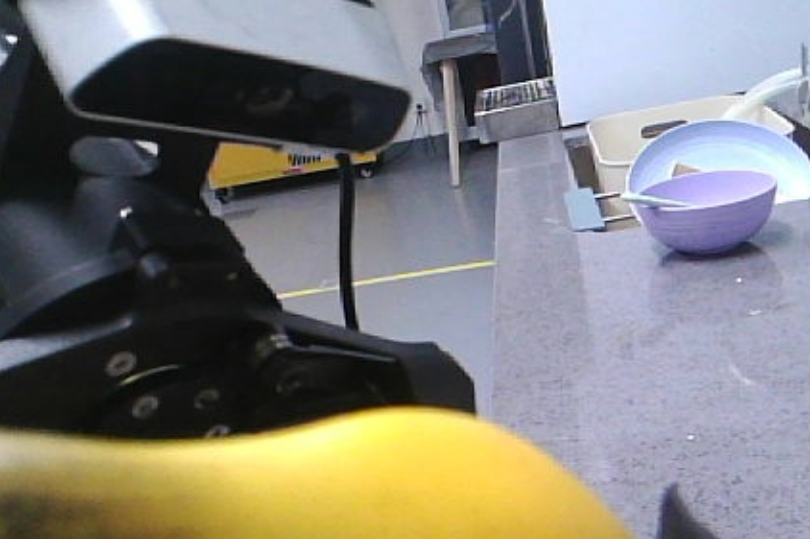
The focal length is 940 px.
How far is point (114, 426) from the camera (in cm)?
17.9
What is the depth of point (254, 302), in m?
0.191
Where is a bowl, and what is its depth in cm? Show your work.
Pixel: (728, 210)
Endpoints: (634, 212), (770, 212)
Apparent size = 770 - 634 = 136 px
Actual size ~ 12.2 cm
Depth = focal length * actual size / apparent size = 940 * 12.2 / 136 = 84.3 cm
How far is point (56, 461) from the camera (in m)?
0.064
